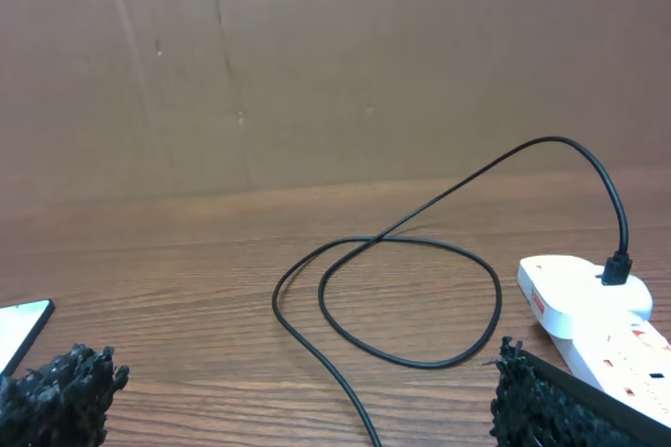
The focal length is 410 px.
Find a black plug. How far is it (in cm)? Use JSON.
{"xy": [619, 262], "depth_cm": 27.5}
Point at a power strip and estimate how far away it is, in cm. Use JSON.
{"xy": [623, 359], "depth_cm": 26.5}
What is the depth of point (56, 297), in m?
0.454
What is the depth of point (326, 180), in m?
0.639
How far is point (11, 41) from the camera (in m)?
0.594
